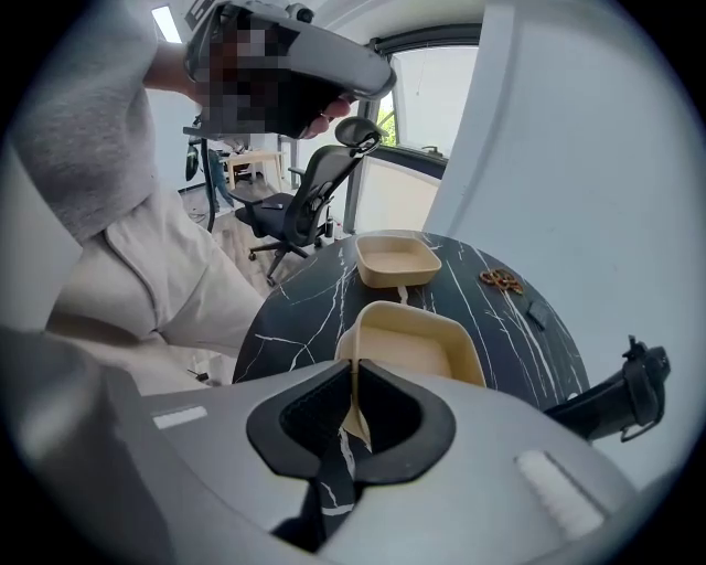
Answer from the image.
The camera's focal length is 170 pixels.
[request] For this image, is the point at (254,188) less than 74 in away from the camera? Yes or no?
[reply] no
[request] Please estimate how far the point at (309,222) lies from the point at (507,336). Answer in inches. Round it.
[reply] approximately 42 in
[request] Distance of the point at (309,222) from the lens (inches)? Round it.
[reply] approximately 39 in
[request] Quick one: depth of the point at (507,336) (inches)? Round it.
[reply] approximately 10 in
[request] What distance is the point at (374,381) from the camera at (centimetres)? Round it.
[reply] approximately 9 cm
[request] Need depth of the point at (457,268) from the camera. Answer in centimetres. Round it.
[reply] approximately 40 cm
